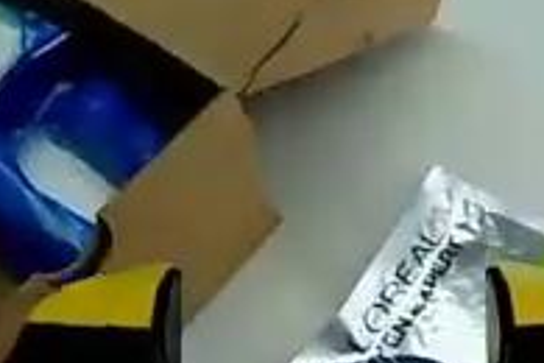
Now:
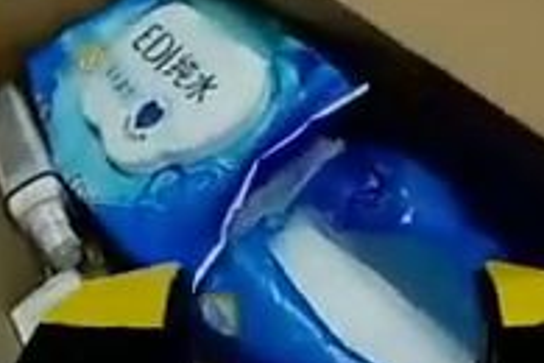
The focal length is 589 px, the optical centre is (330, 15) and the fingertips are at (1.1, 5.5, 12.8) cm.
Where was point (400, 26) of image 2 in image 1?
out of view
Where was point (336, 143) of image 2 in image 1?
[67, 84]
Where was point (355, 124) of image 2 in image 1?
[77, 68]
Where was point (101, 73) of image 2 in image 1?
out of view
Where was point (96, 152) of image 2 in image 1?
out of view
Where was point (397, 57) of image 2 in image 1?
[86, 11]
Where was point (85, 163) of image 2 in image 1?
out of view
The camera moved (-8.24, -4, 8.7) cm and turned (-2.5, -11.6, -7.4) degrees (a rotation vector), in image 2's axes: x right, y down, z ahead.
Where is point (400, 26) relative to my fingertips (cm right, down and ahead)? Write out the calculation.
Match in image 1: out of view, so can't triangulate
Depth ≈ 19.3 cm
Right of the camera = (x − centre x) × depth ÷ focal length = (400 − 330) × 19.3 ÷ 589 = 2.3 cm
Down from the camera = (y − centre y) × depth ÷ focal length = (26 − 15) × 19.3 ÷ 589 = 0.4 cm
Offset = (right, down, depth) − fingertips = (2.3, 0.4, 19.3) − (1.1, 5.5, 12.8) = (1.2, -5.1, 6.5) cm
Between the fingers? no
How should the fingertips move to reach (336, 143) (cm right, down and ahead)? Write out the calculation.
Match in image 1: (67, 84)
Lens distortion: too large to triangulate
Depth ≈ 20.9 cm
Right of the camera = (x − centre x) × depth ÷ focal length = (336 − 330) × 20.9 ÷ 589 = 0.2 cm
Down from the camera = (y − centre y) × depth ÷ focal length = (143 − 15) × 20.9 ÷ 589 = 4.5 cm
Offset = (right, down, depth) − fingertips = (0.2, 4.5, 20.9) − (1.1, 5.5, 12.8) = (-0.9, -1.0, 8.1) cm
Between the fingers? no
